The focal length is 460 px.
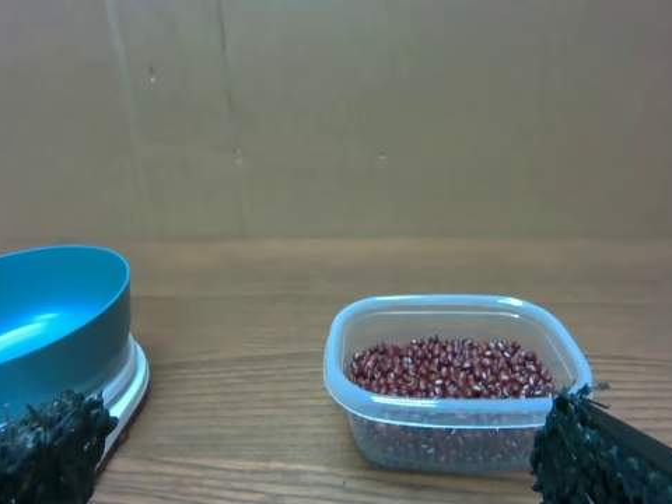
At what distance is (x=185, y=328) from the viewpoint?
1.475 ft

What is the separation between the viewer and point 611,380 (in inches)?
14.35

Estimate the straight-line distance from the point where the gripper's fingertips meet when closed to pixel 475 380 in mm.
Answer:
233

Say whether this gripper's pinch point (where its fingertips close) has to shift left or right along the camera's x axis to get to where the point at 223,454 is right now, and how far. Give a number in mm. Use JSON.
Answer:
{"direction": "left", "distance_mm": 76}

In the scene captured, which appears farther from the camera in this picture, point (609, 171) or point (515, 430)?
point (609, 171)

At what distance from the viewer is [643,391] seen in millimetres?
352

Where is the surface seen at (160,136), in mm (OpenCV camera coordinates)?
(-236, -155, 605)

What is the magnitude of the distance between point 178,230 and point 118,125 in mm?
162

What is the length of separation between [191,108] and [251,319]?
30.4 centimetres

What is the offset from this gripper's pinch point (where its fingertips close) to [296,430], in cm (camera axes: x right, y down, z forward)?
(-2.7, 9.5, 23.4)

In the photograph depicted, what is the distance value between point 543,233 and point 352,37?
1.194ft

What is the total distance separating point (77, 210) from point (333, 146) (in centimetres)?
38.8

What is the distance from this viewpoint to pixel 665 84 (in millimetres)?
543

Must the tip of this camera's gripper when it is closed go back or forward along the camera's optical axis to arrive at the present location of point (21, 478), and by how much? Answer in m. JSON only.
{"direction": "back", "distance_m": 0.026}

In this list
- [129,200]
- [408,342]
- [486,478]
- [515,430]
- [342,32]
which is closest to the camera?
[515,430]

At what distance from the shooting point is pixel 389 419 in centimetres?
25.4

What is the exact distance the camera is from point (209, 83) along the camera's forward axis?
0.574 meters

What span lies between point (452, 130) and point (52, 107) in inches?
20.89

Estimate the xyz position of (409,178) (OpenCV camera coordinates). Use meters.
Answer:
(0.098, -0.098, 0.608)

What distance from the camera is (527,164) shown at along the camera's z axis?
23.31 inches

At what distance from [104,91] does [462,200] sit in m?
0.496

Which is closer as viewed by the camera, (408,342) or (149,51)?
(408,342)

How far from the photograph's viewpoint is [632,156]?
58.0 cm

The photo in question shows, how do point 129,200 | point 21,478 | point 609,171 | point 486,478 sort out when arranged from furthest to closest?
point 129,200 → point 609,171 → point 486,478 → point 21,478

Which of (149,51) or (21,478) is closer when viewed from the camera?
(21,478)

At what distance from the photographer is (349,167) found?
607 mm

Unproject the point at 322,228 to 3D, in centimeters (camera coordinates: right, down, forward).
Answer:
(-1.9, -3.3, 64.5)
